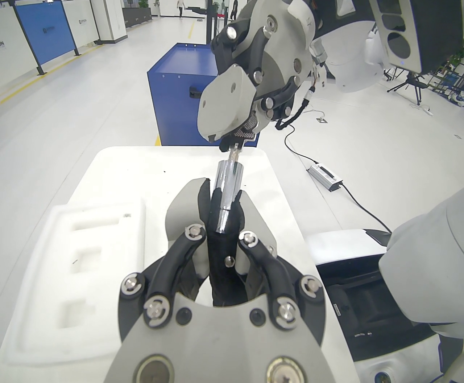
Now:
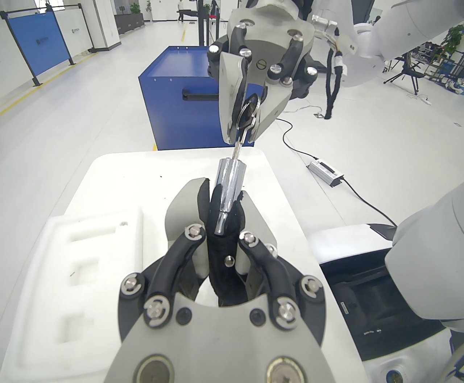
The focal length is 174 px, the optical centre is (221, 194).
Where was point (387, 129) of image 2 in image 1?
[388, 137]
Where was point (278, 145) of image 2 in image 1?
[279, 147]
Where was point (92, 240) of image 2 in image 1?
[95, 230]
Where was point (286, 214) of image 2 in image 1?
[285, 214]
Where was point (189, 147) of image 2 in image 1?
[193, 144]
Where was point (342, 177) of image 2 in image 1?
[341, 182]
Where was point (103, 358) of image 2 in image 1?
[103, 343]
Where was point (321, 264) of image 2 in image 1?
[317, 266]
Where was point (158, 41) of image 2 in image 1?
[165, 37]
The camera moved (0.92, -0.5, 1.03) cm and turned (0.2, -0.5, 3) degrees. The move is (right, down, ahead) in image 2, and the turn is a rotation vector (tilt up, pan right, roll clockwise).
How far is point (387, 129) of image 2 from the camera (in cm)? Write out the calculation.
Same point in image 1: (388, 137)
Lens distortion: too large to triangulate
Depth by eye ~ 213.0 cm
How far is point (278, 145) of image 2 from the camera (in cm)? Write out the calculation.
Same point in image 1: (279, 147)
Lens distortion: small
With the camera's turn undone = (279, 147) rotated by (-0.2, 0.5, -3) degrees = (278, 145)
Parallax in x = 278 - 278 = 0 px, too small to triangulate
Depth by eye ~ 178.1 cm
